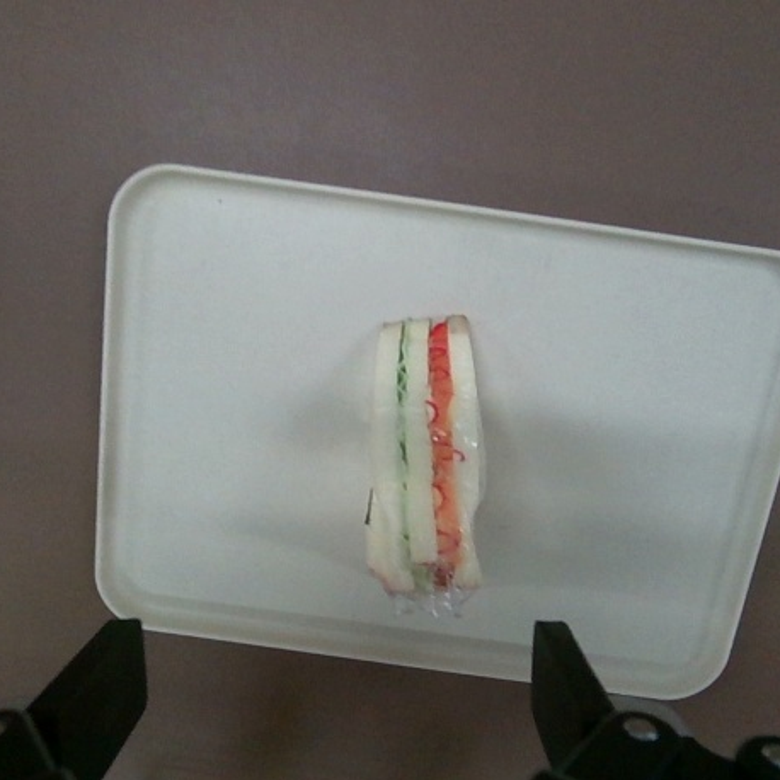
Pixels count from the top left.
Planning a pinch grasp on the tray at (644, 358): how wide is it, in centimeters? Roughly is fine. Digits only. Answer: 27
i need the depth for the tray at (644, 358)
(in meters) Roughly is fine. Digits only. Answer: 0.36
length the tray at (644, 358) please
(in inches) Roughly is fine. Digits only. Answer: 15
